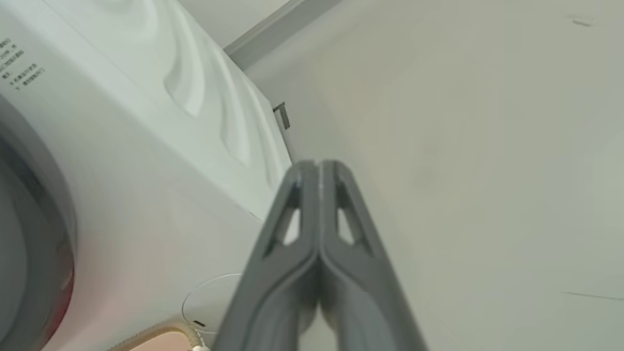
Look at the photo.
In this picture, how far from the camera is pixel (67, 137)? Use cm. Roughly is fine. Write numbers in words. Answer: forty-four centimetres
i need the depth for pixel (143, 231)
Use cm. Roughly is fine. Write numbers in words. Answer: fifty-two centimetres
Pixel (554, 92): less than 52 centimetres from camera? Answer: nope
I need to know which of pixel (269, 12) and pixel (501, 215) is farther from the camera. Answer: pixel (269, 12)
how far away is pixel (451, 32) from the camera in this shot
Use cm. Roughly is fine. Write numbers in words. Answer: eighty-six centimetres
Could you estimate how far pixel (9, 185) is from the camera? Use cm. Roughly is fine. Write numbers in words. Answer: forty-one centimetres
If you measured straight from pixel (9, 185) to pixel (67, 137) with a ruler, what would you get? Use cm. Roughly is fine. Write numbers in words. Answer: six centimetres
